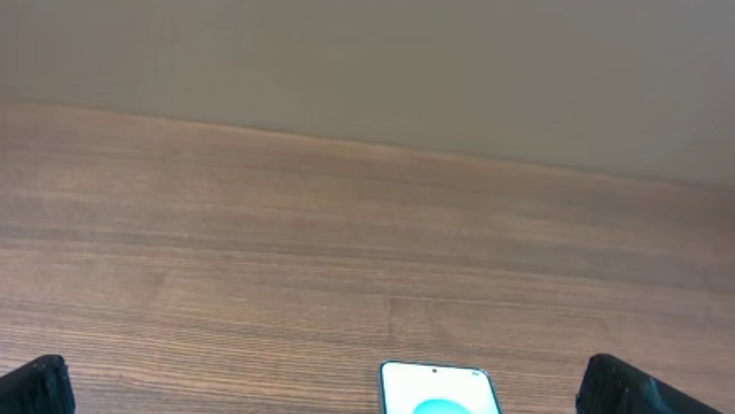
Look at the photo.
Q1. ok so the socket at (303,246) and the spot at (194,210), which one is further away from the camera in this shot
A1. Not in frame

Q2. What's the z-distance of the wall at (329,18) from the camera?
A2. Around 21.8 in

